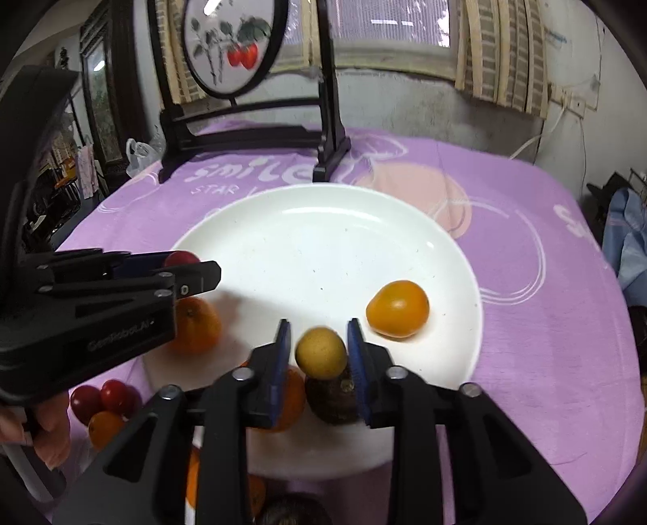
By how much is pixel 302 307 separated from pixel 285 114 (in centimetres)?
100.4

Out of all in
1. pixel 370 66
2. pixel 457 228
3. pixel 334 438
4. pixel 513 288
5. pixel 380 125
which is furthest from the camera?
pixel 380 125

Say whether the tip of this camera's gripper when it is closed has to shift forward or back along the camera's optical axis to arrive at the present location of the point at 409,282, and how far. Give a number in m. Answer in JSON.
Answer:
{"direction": "forward", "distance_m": 0.024}

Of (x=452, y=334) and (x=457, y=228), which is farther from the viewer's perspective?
(x=457, y=228)

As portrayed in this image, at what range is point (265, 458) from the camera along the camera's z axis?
0.317 ft

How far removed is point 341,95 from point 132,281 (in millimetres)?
991

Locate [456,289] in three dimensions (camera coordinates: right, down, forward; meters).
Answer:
(0.102, 0.019, 0.167)

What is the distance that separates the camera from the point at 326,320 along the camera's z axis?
17.9 cm

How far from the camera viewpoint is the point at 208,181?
35.1 cm

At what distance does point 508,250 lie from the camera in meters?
0.200

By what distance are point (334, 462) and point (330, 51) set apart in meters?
0.408

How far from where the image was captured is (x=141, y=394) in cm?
13.9

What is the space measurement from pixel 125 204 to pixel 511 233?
59.3 centimetres

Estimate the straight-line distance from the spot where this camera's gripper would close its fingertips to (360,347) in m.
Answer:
0.041

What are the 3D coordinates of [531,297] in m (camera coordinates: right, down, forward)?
(0.190, 0.030, 0.162)

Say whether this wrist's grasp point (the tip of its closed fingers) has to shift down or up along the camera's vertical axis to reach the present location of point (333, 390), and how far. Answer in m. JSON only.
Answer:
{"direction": "down", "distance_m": 0.031}

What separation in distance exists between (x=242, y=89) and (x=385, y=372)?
407 mm

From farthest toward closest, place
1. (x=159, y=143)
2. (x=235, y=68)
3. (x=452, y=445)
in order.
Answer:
1. (x=159, y=143)
2. (x=235, y=68)
3. (x=452, y=445)

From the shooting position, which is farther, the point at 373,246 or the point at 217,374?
the point at 373,246

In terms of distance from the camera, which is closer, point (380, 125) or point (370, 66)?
point (370, 66)

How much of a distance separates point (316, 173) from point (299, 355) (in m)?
0.267

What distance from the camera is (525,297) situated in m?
0.164

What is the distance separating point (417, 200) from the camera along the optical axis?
0.262m

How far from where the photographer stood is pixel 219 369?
0.502ft

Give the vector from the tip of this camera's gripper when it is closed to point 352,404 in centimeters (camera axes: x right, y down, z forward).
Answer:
(1.6, 3.8, -1.2)

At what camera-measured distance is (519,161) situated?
1.089 ft

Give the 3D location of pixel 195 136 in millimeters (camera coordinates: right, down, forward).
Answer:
(-253, -258, 408)
